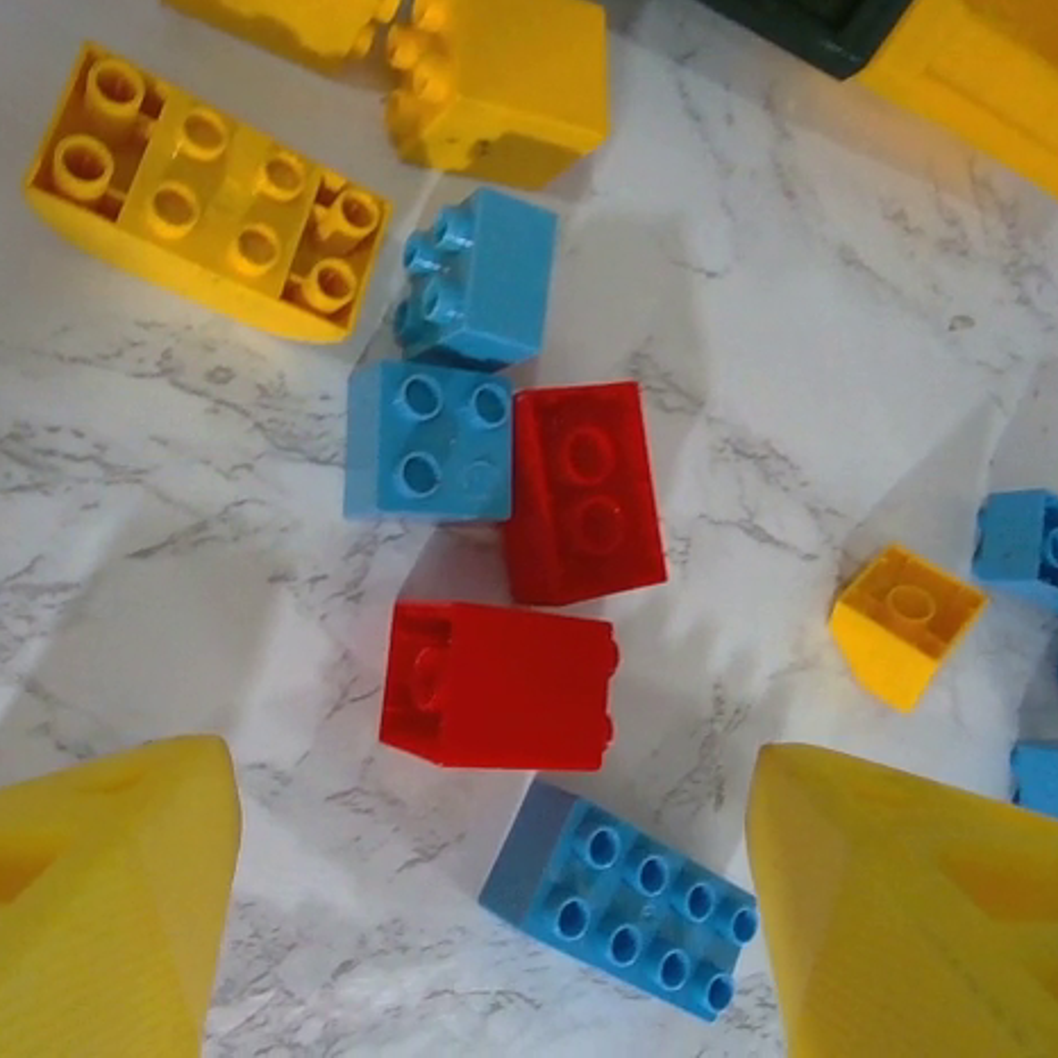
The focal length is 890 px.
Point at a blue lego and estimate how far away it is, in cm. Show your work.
Location: (582, 882)
Edges: (596, 966), (655, 841)
Apparent size = √((655 - 596)² + (966 - 841)²) = 138 px
Physical size ≈ 3.0 cm
Distance = focal length · physical size / apparent size = 890 · 3.0 / 138 = 19.3 cm
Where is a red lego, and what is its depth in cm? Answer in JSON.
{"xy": [500, 689], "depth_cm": 17.6}
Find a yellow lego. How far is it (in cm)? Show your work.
Location: (162, 185)
Edges: (169, 286), (248, 128)
Apparent size = √((248 - 169)² + (286 - 128)²) = 177 px
Physical size ≈ 3.4 cm
Distance = focal length · physical size / apparent size = 890 · 3.4 / 177 = 17.1 cm
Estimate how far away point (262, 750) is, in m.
0.184
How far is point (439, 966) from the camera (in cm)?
19.9
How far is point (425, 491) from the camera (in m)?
0.180
